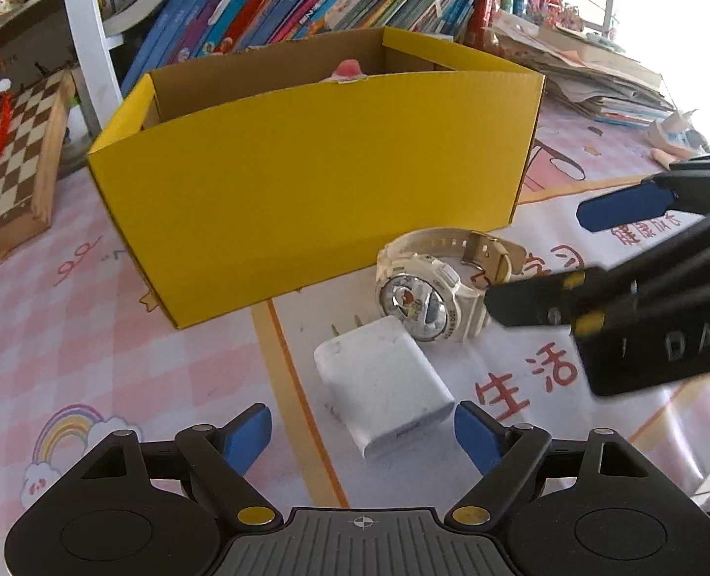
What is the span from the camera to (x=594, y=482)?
0.187 ft

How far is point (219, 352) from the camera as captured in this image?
0.189 m

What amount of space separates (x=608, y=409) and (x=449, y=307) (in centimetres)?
10.7

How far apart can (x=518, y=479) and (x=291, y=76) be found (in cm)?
35.5

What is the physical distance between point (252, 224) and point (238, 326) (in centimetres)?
6.2

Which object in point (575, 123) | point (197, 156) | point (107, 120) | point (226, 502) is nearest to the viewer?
point (226, 502)

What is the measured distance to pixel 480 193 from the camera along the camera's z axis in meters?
0.217

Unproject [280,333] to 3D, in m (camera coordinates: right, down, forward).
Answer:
(-0.041, 0.024, 0.196)

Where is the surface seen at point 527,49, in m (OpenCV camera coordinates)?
(0.253, -0.367, 0.422)

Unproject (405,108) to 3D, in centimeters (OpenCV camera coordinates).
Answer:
(2.3, -8.5, 15.7)

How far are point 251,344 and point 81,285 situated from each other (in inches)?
6.82

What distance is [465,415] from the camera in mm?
127

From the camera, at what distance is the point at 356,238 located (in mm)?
205

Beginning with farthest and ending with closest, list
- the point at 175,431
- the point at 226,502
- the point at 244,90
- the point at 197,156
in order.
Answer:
the point at 244,90
the point at 175,431
the point at 197,156
the point at 226,502

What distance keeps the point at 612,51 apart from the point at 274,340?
0.634 meters

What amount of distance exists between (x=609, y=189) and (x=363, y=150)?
296 mm

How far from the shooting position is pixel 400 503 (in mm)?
133

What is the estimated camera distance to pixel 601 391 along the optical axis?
6.8 centimetres

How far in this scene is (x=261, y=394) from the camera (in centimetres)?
17.1

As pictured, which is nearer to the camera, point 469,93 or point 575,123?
point 469,93

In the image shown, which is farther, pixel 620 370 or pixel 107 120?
pixel 107 120

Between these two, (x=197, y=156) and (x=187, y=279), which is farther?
(x=187, y=279)

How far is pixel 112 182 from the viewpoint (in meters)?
0.125
